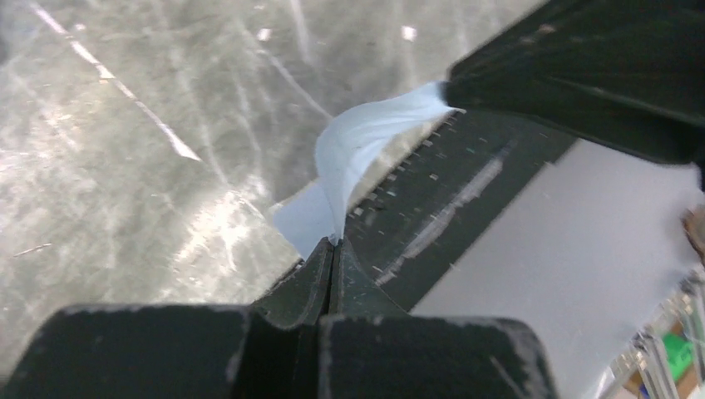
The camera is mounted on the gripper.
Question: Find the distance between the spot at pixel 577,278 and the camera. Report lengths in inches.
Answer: Approximately 17 inches.

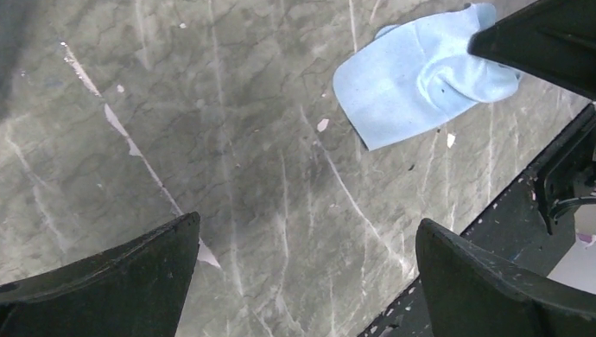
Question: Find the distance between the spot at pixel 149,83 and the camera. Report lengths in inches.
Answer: Approximately 6 inches.

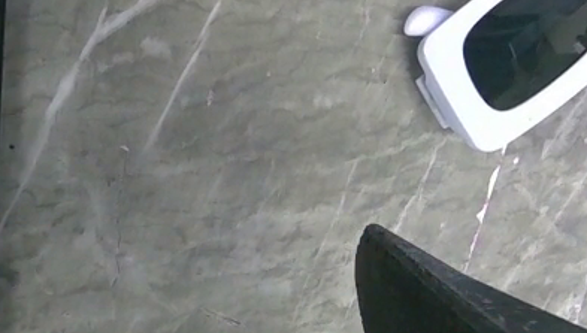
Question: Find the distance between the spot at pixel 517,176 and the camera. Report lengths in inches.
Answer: Approximately 11 inches.

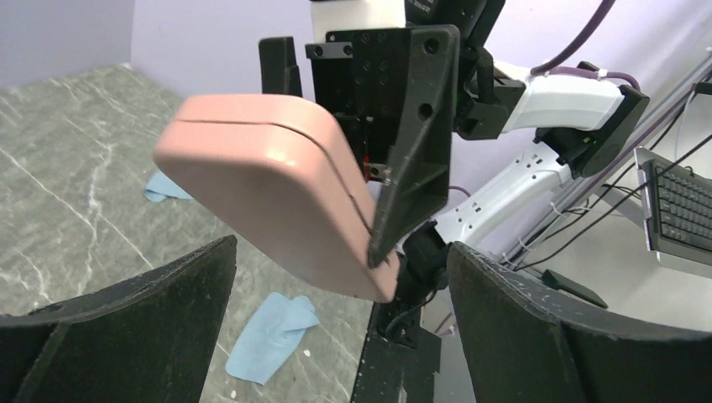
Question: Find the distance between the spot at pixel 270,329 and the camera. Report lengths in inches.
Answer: Approximately 19 inches.

